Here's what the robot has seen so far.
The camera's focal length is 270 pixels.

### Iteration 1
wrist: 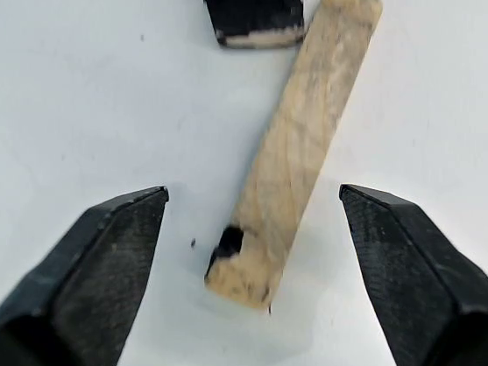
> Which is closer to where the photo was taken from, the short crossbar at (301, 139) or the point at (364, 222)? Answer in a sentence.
In the comparison between the short crossbar at (301, 139) and the point at (364, 222), the closer to the camera is the point at (364, 222).
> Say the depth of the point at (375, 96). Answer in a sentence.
In camera coordinates, the point at (375, 96) has a depth of 11.4 centimetres.

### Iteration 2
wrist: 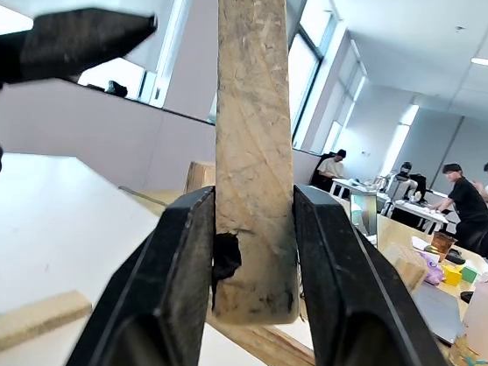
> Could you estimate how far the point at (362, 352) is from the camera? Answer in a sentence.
The picture puts the point at (362, 352) at a depth of 5.3 centimetres.
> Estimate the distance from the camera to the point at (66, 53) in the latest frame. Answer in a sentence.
Along the camera's viewing axis, the point at (66, 53) in the latest frame is 13.5 centimetres out.
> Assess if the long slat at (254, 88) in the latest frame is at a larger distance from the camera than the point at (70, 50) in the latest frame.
No
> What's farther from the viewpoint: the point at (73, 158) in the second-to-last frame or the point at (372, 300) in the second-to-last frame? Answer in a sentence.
Between the point at (73, 158) in the second-to-last frame and the point at (372, 300) in the second-to-last frame, the object deeper in the scene is the point at (73, 158) in the second-to-last frame.
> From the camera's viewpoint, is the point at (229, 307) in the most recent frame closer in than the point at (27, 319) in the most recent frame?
Yes
